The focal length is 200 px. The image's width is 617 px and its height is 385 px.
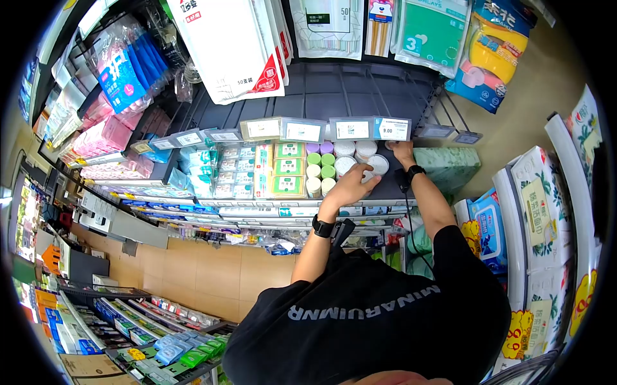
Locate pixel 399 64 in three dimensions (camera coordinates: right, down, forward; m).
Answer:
(0.250, -0.338, 0.401)

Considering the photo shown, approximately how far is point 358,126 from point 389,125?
0.193ft

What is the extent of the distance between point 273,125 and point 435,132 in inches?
12.77

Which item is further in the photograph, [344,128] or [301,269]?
[301,269]

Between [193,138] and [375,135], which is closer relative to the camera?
[375,135]

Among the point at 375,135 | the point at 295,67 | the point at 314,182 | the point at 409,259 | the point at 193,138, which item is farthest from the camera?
the point at 409,259

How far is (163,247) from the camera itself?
174.6 cm

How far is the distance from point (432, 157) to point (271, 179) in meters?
0.650

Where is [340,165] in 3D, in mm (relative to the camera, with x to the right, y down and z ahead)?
(117, -87, 644)

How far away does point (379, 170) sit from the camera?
631 millimetres

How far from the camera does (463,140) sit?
338mm

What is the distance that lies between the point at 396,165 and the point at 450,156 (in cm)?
33.5

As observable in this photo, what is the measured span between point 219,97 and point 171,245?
2020 mm

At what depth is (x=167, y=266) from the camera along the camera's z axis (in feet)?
5.678

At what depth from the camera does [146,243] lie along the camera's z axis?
1.869m

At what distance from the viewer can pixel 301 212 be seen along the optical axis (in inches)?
33.98

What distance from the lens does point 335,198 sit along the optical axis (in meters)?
0.423

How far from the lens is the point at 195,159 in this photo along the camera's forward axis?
0.693m

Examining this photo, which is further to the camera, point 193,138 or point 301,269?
point 301,269

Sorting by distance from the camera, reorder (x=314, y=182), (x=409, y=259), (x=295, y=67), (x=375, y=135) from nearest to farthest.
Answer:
(x=375, y=135) → (x=295, y=67) → (x=314, y=182) → (x=409, y=259)

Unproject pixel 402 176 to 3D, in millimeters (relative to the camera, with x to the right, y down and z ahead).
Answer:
(293, -46, 545)

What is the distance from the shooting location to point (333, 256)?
0.597 m

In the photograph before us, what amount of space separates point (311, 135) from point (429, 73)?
1.367 feet
